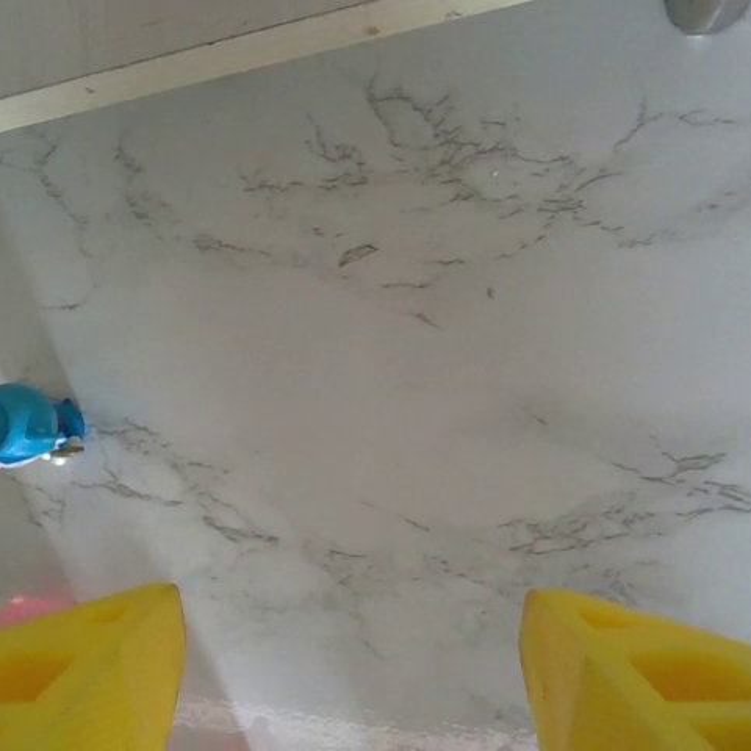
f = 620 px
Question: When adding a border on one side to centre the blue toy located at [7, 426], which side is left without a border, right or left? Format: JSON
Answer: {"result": "right"}

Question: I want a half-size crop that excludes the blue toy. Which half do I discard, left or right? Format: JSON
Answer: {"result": "left"}

